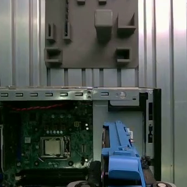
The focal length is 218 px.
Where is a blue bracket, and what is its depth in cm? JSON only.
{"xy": [120, 165], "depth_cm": 12.0}
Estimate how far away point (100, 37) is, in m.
0.46
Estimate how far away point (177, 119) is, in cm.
48.9
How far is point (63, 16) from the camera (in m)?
0.48
